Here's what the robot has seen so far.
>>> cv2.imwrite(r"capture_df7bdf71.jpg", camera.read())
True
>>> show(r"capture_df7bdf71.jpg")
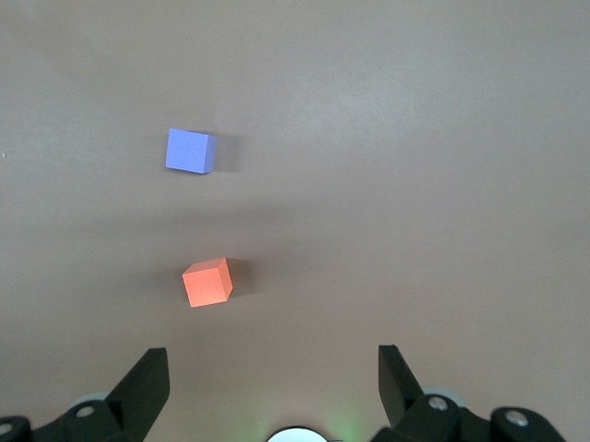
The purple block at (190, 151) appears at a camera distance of 554 millimeters.
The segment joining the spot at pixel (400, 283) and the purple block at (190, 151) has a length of 438 millimeters.
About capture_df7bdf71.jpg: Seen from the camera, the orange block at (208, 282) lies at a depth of 596 millimeters.
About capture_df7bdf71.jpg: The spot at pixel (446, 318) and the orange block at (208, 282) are 451 millimeters apart.
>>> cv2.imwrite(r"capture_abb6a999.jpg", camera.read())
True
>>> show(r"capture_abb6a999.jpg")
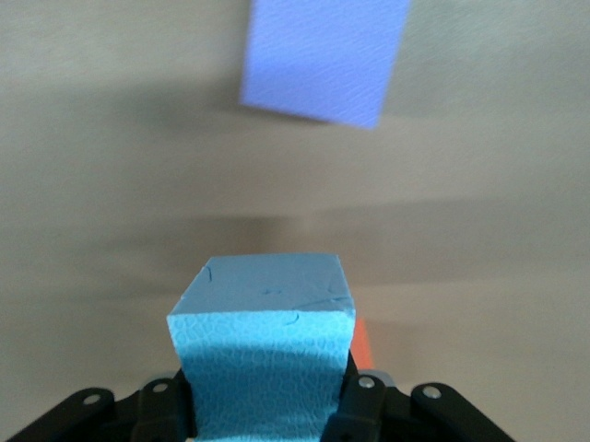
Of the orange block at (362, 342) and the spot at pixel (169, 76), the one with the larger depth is the orange block at (362, 342).
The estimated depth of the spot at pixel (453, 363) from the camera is 307 millimeters.
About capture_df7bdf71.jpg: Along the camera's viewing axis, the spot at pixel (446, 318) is 679 millimeters out.
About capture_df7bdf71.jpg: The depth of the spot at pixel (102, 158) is 625 millimeters.
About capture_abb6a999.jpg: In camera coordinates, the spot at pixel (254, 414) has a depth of 123 millimeters.
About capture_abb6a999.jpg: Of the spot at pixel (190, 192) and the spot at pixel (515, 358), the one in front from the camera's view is the spot at pixel (190, 192).
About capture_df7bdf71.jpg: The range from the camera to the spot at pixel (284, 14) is 573 millimeters.
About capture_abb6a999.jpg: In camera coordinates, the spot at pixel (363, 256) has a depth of 265 millimeters.
